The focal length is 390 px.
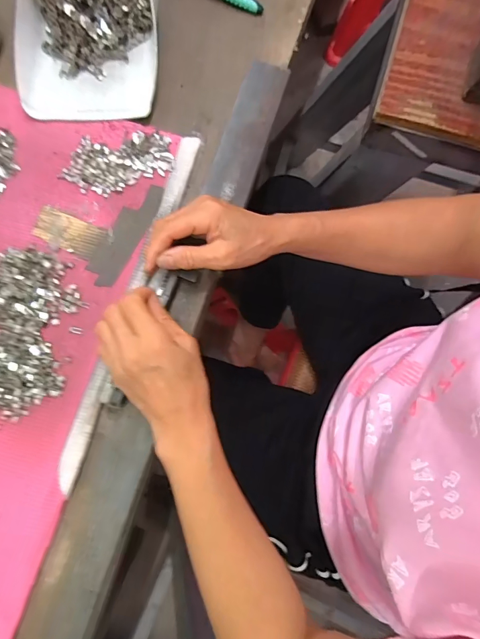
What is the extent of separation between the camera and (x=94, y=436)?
14.43 inches

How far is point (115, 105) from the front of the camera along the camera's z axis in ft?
1.373

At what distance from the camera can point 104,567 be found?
0.352 m

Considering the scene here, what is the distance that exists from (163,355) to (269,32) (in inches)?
16.32

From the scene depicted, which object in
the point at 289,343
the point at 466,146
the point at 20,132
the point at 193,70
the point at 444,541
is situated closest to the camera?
the point at 444,541

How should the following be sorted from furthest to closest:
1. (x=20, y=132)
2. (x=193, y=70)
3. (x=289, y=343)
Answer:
1. (x=289, y=343)
2. (x=193, y=70)
3. (x=20, y=132)

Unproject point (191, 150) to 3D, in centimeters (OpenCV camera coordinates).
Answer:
(-5.6, -18.6, 41.8)

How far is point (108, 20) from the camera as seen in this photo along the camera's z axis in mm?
418

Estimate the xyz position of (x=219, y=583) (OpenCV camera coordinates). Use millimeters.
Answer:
(-19, 199, 305)

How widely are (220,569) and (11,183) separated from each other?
1.372ft

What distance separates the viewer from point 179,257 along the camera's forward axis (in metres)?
0.352

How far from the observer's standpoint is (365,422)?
396 millimetres

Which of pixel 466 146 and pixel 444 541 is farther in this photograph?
pixel 466 146

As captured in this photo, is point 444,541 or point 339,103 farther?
point 339,103

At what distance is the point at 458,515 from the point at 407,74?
50.0cm

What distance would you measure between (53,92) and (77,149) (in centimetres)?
7.7

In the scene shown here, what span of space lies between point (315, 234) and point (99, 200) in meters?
0.227

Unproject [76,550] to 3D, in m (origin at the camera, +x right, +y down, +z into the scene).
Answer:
(-0.153, 0.212, 0.353)

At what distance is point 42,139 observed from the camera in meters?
0.405

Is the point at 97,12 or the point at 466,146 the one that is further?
the point at 466,146

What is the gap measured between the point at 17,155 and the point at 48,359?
22.9cm

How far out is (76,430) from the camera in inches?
14.16

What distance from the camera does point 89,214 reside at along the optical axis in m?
0.396
